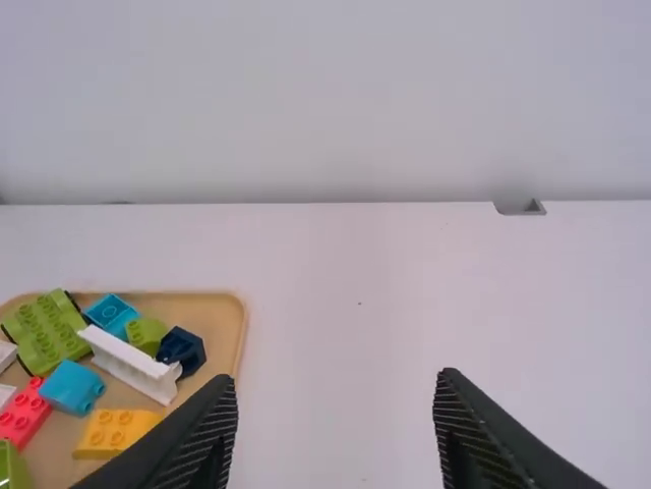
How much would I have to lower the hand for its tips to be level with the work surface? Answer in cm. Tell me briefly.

I'd estimate 24.7 centimeters.

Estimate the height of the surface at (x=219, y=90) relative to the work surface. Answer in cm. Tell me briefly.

It's 14.6 centimeters up.

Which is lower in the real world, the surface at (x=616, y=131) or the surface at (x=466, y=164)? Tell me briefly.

It's the surface at (x=466, y=164).

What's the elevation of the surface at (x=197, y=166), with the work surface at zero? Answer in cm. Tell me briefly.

It's 4.0 centimeters up.

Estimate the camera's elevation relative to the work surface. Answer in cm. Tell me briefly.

It's 33.7 centimeters up.

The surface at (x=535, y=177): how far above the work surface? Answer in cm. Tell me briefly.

Its height is 2.4 centimeters.

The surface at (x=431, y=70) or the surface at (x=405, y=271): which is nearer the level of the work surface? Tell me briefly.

The surface at (x=405, y=271) is lower.

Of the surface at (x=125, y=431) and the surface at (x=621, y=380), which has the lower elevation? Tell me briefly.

The surface at (x=621, y=380) is lower.

